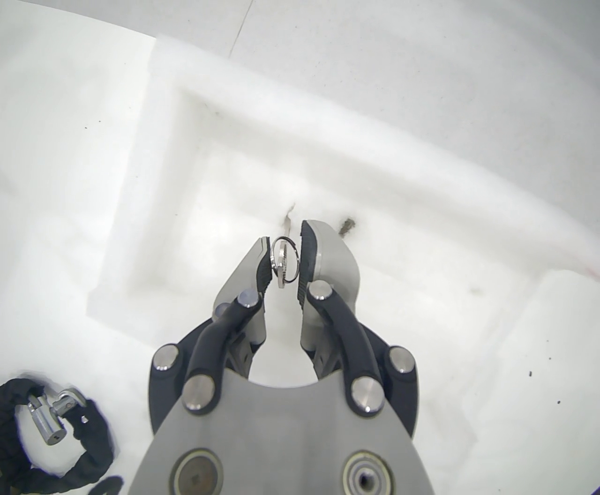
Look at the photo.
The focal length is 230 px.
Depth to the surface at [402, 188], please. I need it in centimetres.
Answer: The camera is 13.2 centimetres from the surface at [402, 188].
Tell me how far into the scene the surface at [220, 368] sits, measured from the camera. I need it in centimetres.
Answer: The camera is 6.1 centimetres from the surface at [220, 368].
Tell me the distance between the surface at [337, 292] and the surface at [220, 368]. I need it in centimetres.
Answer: roughly 5.0 centimetres
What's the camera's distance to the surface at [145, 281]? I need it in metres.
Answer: Approximately 0.177 metres.
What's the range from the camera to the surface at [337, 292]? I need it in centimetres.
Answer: That's 9.0 centimetres.
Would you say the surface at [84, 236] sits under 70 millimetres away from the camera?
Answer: no
